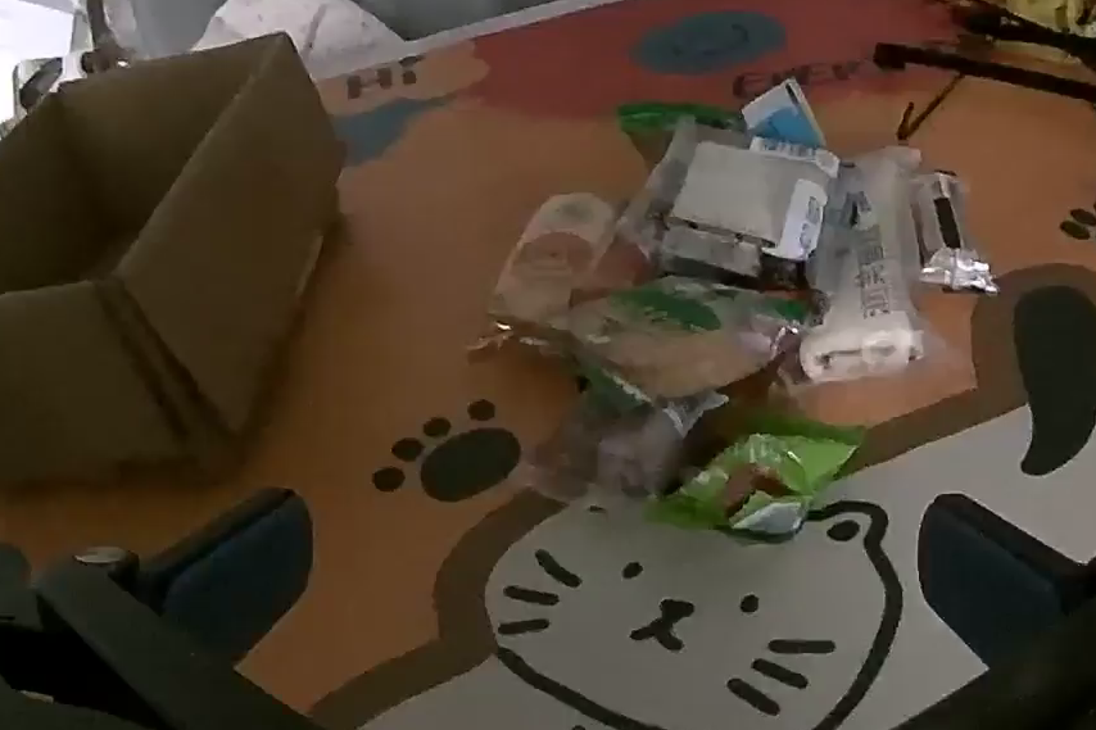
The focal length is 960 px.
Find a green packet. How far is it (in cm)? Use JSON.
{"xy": [761, 484], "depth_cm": 27.6}
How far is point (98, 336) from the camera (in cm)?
29.4
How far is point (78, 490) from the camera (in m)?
0.358
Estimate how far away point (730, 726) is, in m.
0.239
